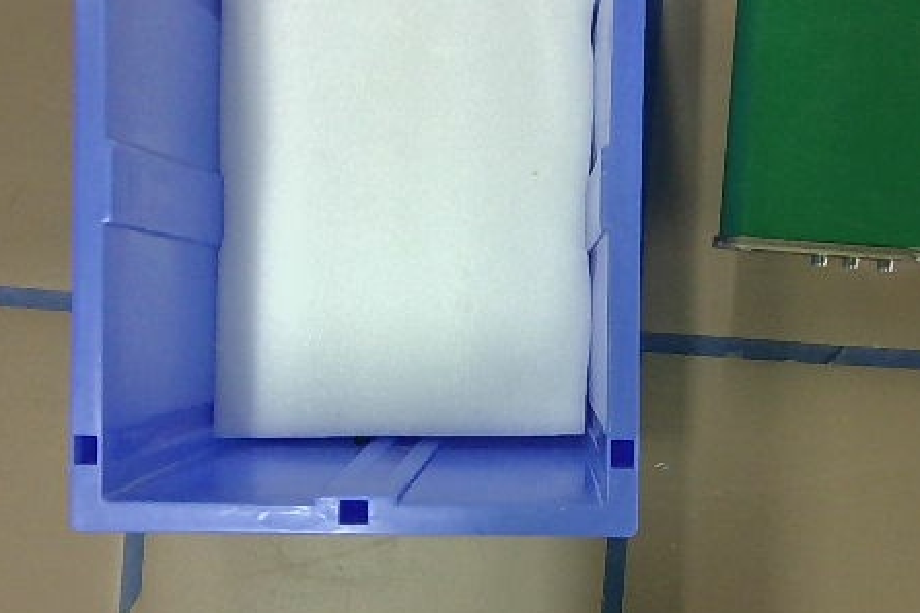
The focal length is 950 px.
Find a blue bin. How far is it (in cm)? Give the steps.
Position in the image: (153, 472)
Edges: (76, 172), (638, 178)
Size in pixels = √((638 − 76)² + (178 − 172)²) = 562 px
True size ≈ 20.1 cm
Depth = focal length × true size / size in pixels = 950 × 20.1 / 562 = 34.0 cm
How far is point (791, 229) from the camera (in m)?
0.405
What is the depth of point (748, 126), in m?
0.406
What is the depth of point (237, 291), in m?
0.435
